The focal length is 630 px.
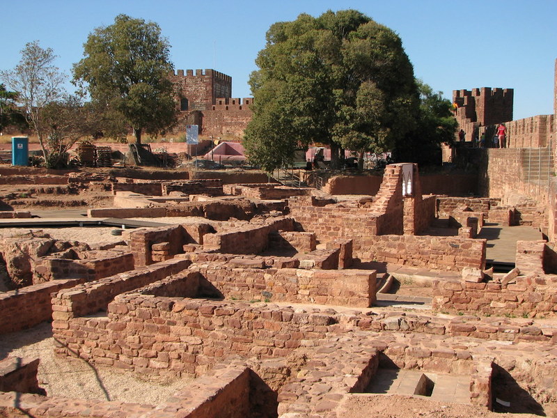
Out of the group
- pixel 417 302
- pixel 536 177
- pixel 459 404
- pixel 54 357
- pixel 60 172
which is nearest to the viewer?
pixel 459 404

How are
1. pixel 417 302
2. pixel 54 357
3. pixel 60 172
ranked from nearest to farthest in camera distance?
pixel 54 357 → pixel 417 302 → pixel 60 172

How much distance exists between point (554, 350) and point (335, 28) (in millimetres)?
31150

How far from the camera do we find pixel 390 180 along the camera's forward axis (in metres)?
16.1

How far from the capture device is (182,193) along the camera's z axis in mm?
25844

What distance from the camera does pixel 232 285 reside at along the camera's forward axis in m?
9.30

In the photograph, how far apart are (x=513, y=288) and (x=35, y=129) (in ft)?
99.0

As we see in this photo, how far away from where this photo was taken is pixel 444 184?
3584 centimetres

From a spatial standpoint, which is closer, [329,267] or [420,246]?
[329,267]

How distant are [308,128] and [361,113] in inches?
115

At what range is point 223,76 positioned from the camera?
69.7 meters

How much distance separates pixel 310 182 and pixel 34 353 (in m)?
27.9

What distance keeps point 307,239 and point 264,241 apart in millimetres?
899

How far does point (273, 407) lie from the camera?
6.28m

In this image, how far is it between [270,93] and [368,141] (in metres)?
6.51

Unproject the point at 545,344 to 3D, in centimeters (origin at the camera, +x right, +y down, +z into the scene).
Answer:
(268, 136, 632)

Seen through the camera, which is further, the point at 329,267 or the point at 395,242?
the point at 395,242

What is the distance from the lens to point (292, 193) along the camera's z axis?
27.5 m

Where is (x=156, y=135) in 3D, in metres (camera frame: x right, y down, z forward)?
(-8.09, -4.86, 41.66)

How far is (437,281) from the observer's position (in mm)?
8516

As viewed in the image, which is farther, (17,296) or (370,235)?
(370,235)

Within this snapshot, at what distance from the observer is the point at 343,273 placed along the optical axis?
28.7 feet

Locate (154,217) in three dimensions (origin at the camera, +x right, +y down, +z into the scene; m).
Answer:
(-3.60, 0.25, 18.20)
